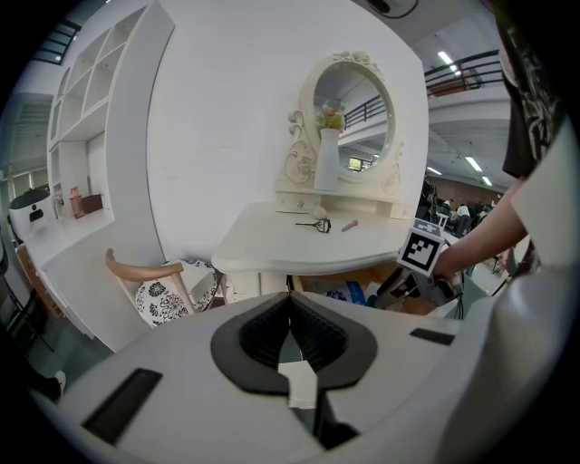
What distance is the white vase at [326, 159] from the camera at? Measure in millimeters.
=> 477
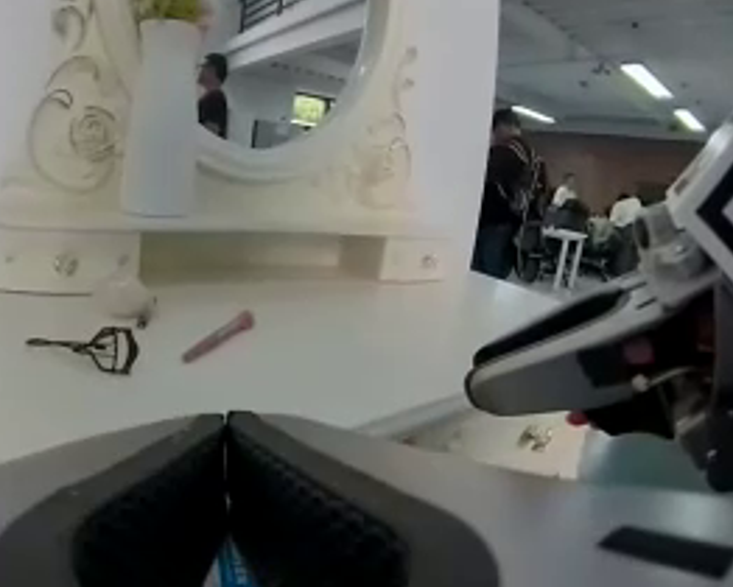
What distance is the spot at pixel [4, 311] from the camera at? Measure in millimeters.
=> 311
